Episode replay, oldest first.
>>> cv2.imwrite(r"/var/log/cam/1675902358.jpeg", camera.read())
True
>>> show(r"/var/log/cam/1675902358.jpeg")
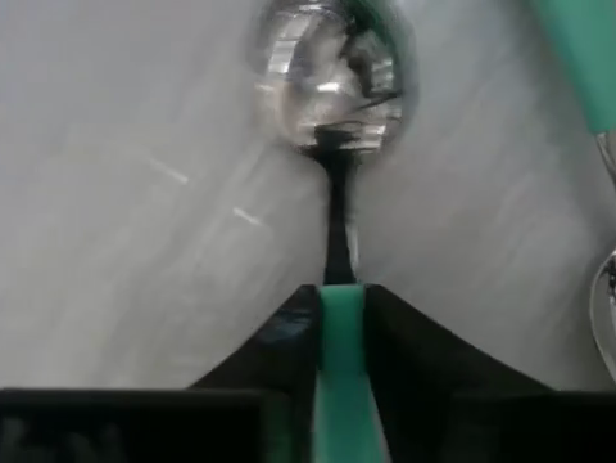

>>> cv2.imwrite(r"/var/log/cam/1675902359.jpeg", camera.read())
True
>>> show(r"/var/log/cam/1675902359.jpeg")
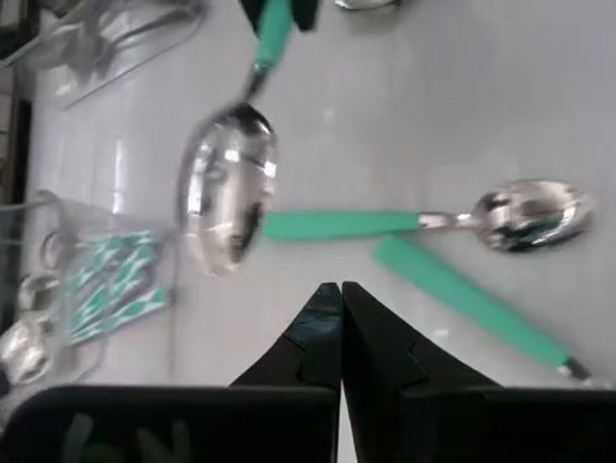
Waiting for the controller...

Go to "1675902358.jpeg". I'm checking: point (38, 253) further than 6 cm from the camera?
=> Yes
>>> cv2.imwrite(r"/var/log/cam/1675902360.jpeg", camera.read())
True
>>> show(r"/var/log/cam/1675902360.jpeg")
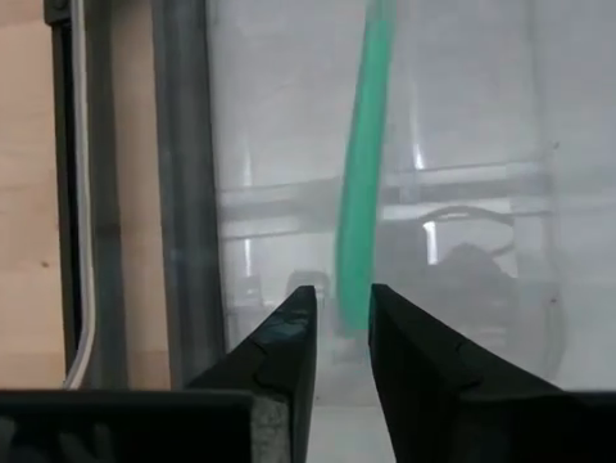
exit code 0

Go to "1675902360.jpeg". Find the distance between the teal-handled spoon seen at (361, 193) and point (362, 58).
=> approx 6.3 cm
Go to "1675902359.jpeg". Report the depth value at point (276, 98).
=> Point (276, 98) sits about 31.2 cm away.
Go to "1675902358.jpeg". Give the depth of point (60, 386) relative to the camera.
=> That's 10.1 cm.
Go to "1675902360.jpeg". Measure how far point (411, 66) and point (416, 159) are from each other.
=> Estimated: 4.3 cm.
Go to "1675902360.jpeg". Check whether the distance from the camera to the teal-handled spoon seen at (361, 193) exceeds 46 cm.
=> No
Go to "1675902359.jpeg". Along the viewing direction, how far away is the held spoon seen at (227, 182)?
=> Approximately 15.6 cm.
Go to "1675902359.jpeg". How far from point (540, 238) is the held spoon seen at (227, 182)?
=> 16.4 cm
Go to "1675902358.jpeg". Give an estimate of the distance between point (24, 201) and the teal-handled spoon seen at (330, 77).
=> 8.1 cm or so.
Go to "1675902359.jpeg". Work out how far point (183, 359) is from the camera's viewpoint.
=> Approximately 32.3 cm.
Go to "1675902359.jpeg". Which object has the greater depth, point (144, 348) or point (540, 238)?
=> It's point (144, 348).
